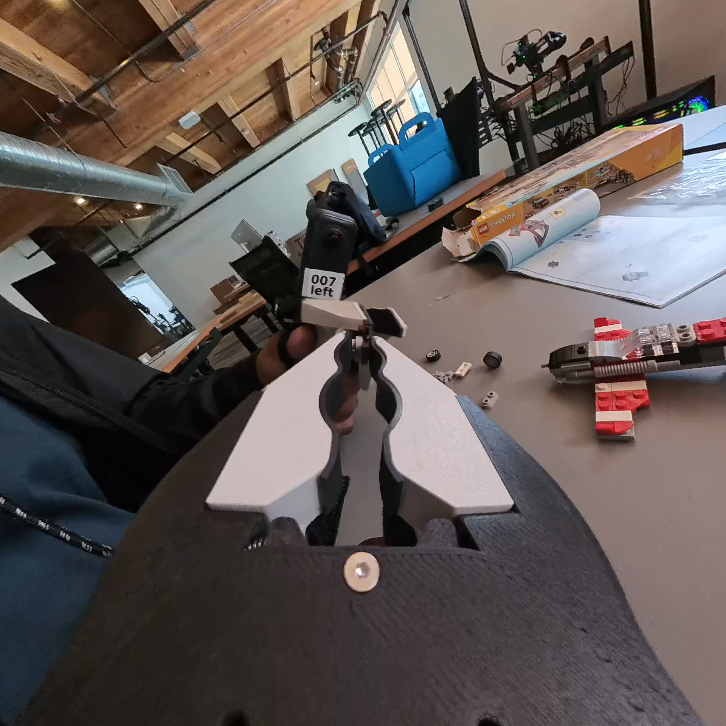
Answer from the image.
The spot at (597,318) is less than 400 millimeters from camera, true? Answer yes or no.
Yes
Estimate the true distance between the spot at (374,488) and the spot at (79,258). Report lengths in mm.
2544 millimeters
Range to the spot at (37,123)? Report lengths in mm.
3244 millimeters
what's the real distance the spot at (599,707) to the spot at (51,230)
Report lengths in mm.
7125 millimeters
